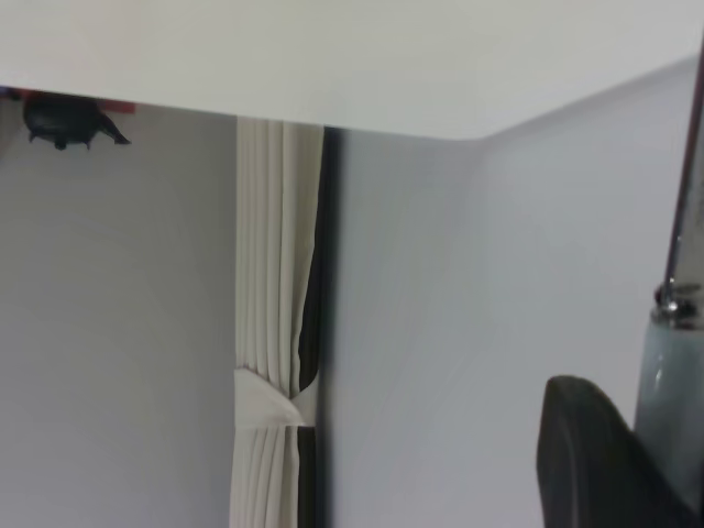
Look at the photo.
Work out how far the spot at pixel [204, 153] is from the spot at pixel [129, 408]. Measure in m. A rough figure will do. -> 0.6 m
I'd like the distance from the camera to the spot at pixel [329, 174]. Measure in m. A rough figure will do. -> 1.2 m
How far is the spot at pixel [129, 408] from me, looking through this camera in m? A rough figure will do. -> 1.4 m
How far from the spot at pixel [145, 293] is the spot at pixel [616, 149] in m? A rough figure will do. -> 1.1 m
